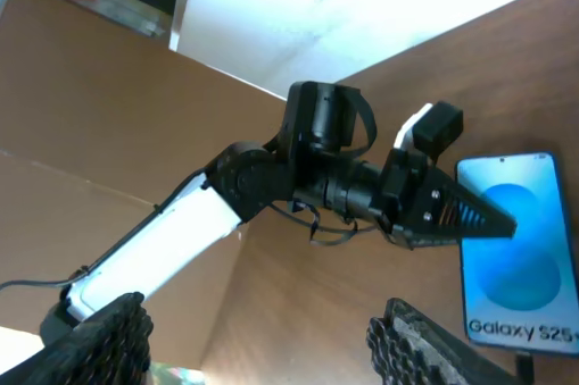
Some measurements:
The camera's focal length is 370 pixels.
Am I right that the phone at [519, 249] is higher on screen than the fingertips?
Yes.

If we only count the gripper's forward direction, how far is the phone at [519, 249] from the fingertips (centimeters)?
Looking down the gripper's axis, the fingertips are behind the phone at [519, 249] by 18.1 centimeters.

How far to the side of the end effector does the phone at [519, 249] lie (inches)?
The lateral offset of the phone at [519, 249] from the gripper fingertips is 8.2 inches to the right.

